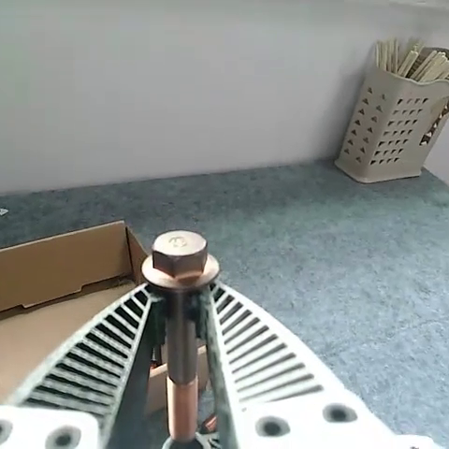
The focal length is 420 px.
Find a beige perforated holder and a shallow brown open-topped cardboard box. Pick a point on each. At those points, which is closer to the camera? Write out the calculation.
Beige perforated holder: pixel (401, 114), depth ≈ 59.0 cm
Shallow brown open-topped cardboard box: pixel (14, 301), depth ≈ 34.7 cm
Comparison: 34.7 < 59.0
Closer to the camera: shallow brown open-topped cardboard box
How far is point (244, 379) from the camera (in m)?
0.088
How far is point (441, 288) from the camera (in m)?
0.473
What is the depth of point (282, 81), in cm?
56.2
